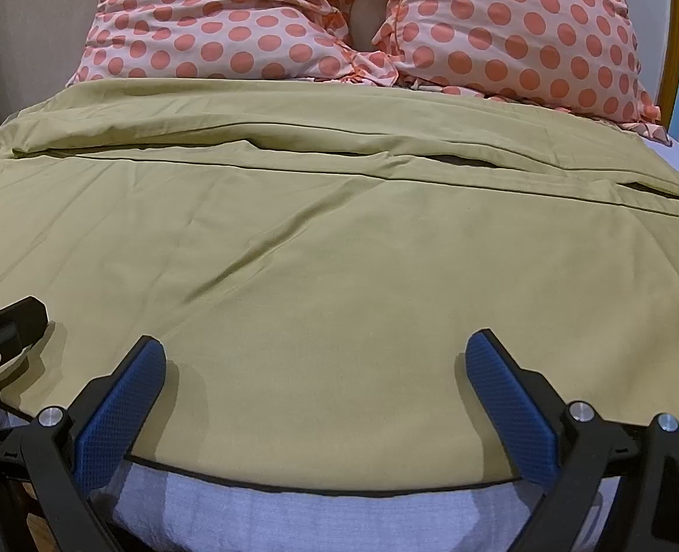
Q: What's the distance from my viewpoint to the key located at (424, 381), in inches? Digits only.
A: no key in this image
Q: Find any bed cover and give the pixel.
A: (317, 517)
